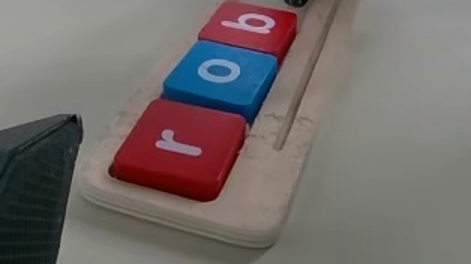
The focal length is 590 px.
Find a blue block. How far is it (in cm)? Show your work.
Position in the image: (221, 77)
Opposite edges: (177, 65), (268, 91)
Apparent size = √((268 - 177)² + (91 - 65)²) = 95 px
Physical size ≈ 3.2 cm
Depth = focal length · physical size / apparent size = 590 · 3.2 / 95 = 19.9 cm
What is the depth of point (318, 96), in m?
0.19
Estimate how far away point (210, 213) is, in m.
0.15
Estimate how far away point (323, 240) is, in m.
0.16
